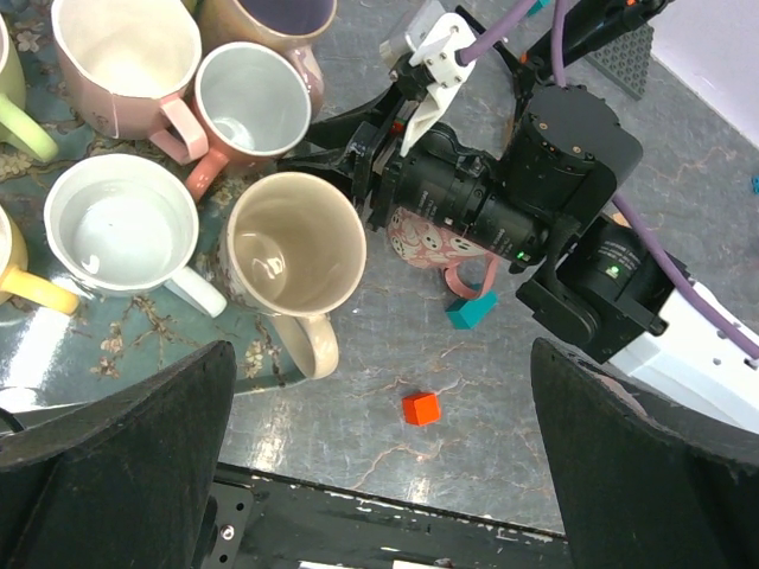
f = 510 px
The distance separating the cream mug at pixel (126, 40) from the fingertips is 33 cm.
The distance separating the teal block at pixel (465, 313) from the fingertips is 39 cm.
The distance separating the tray at pixel (25, 358) from the fingertips is 34 cm.
